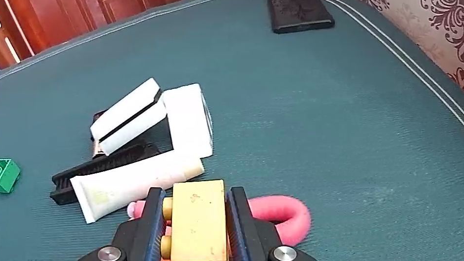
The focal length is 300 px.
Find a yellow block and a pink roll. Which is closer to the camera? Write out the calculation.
Yellow block: pixel (199, 240), depth ≈ 9.3 cm
Pink roll: pixel (289, 213), depth ≈ 15.8 cm
Compare the depths: 9.3 < 15.8
Closer: yellow block
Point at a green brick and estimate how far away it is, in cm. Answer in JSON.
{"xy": [3, 173], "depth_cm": 25.8}
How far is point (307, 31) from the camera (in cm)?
33.2
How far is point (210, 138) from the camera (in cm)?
24.4
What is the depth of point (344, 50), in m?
0.285
